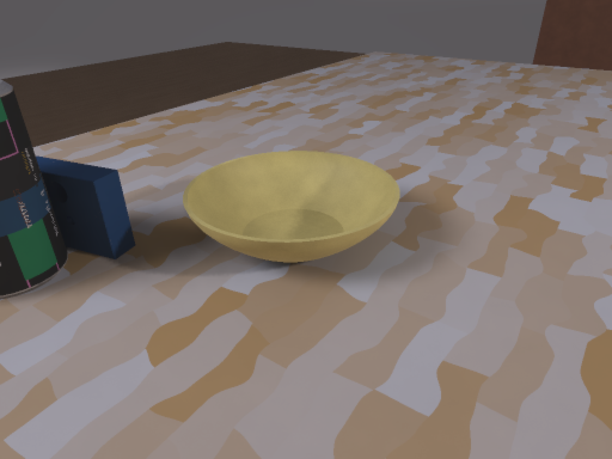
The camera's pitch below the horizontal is 30 deg.
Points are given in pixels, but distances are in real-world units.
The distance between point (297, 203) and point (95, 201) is 15.5 cm.
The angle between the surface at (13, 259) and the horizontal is 90 deg.
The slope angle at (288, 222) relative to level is 0 deg.
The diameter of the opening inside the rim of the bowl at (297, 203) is 14.7 cm.
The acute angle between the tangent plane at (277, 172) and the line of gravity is 41 deg.
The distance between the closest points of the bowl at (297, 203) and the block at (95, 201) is 4.0 cm.
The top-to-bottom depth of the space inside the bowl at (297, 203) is 3.7 cm.
